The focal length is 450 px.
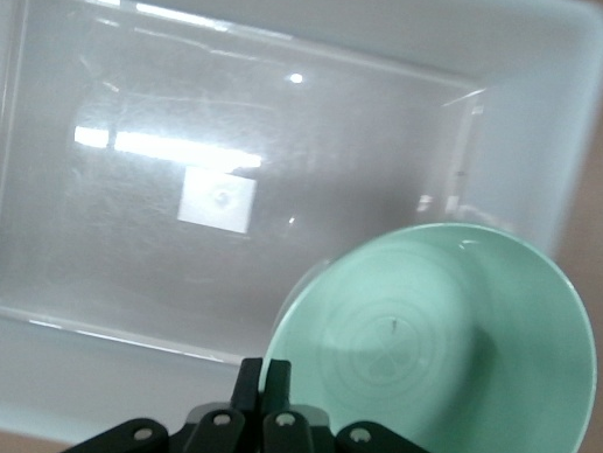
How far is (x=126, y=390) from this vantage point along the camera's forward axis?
10.40 inches

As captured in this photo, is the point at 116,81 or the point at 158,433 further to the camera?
the point at 116,81

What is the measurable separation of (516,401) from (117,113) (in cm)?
27.2

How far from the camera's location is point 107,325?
0.30m

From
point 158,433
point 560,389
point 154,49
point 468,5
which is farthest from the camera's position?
point 154,49

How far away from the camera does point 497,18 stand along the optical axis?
20.9 centimetres

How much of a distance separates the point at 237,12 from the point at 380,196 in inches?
5.75

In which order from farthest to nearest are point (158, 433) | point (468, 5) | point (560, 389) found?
point (468, 5), point (560, 389), point (158, 433)

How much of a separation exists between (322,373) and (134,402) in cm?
13.0

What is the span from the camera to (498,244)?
157 mm

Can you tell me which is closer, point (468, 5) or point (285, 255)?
point (468, 5)

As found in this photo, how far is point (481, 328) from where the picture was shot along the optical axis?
0.19 metres

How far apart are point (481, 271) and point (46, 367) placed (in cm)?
25.0

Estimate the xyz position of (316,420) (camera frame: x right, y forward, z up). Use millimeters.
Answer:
(4, 128, -55)

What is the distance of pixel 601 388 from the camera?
31.9cm

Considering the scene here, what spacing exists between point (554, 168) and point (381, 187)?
0.363 feet

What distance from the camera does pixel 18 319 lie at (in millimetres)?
302

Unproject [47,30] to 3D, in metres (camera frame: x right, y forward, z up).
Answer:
(-0.162, 0.283, 0.124)

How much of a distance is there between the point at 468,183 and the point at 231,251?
161mm

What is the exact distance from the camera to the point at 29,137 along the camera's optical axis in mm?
290

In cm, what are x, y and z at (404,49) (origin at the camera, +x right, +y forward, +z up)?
(6.3, 28.1, 10.9)

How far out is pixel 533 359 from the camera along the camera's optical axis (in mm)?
174
